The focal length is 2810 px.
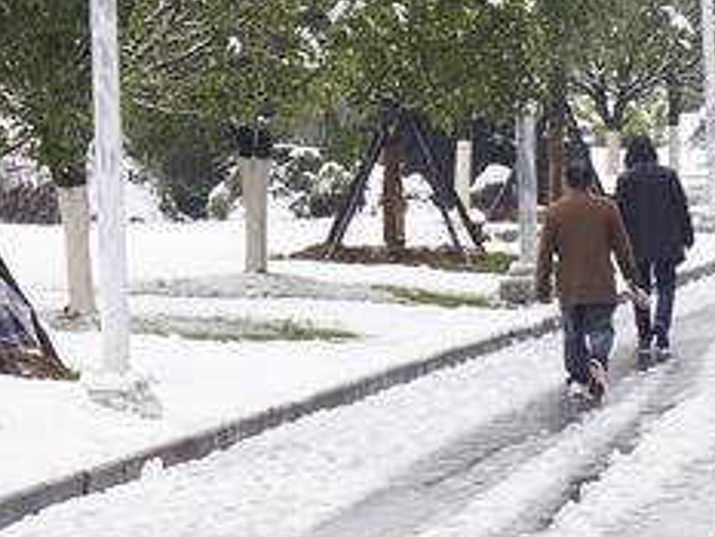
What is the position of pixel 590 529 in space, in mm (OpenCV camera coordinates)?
(1128, 1261, 13572)

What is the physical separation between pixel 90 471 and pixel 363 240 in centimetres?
2607

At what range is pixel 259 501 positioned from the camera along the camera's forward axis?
50.1 ft

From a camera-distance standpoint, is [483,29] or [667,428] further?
[483,29]

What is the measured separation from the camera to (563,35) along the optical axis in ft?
127

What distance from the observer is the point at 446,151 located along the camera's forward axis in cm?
5233

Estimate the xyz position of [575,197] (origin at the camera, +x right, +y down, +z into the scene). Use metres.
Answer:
(1.61, -0.52, 20.79)

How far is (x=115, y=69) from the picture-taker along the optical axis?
1986 cm

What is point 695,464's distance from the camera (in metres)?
16.0

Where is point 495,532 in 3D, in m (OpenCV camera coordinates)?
(0.67, 1.28, 13.60)

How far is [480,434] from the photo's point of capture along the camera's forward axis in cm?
1836

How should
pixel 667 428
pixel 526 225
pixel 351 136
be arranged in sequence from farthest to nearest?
1. pixel 351 136
2. pixel 526 225
3. pixel 667 428

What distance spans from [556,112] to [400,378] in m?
17.2

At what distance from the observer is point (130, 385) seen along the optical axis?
1932cm

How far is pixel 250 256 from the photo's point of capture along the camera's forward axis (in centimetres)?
3351

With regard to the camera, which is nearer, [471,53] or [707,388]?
[707,388]

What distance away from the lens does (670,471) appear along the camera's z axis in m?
15.8

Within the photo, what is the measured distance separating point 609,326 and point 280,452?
153 inches

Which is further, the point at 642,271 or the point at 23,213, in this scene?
the point at 23,213

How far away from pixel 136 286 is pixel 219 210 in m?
19.9

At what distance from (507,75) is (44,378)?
12.3m

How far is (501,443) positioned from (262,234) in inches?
626

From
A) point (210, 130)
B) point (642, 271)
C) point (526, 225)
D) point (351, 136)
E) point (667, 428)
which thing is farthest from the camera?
point (210, 130)
